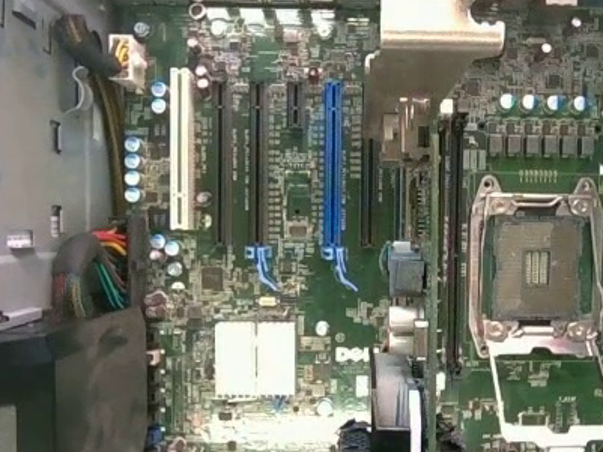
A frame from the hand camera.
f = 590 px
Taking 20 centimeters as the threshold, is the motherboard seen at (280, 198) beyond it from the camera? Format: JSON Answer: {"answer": true}
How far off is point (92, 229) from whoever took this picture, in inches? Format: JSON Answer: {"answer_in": 12.4}
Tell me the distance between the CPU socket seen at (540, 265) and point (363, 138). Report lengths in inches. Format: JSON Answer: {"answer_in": 4.8}
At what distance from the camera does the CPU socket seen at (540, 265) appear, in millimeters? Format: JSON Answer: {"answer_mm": 321}
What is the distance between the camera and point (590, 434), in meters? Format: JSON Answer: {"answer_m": 0.274}
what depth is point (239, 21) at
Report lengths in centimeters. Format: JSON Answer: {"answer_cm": 33.8}
